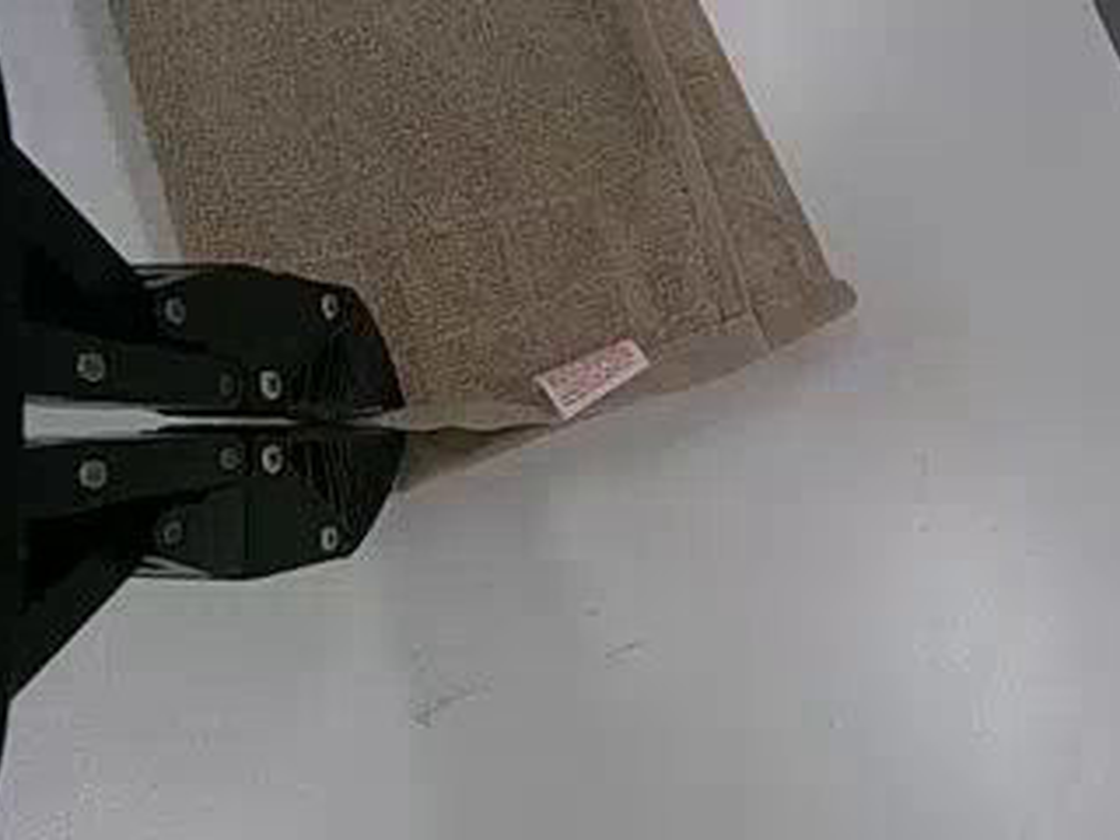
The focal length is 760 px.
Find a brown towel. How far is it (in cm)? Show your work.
Position in the image: (491, 159)
Edge pixels: (213, 257), (737, 83)
Span in pixels = √((737 − 213)² + (257 − 83)²) = 552 px
Physical span ≈ 17.0 cm
Distance from the camera = focal length × physical span ÷ span in pixels = 760 × 17.0 ÷ 552 = 23.4 cm
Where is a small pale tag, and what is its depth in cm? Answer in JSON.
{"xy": [582, 379], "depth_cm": 21.6}
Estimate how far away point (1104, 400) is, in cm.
27.0
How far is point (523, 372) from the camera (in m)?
0.217
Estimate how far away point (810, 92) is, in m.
0.271
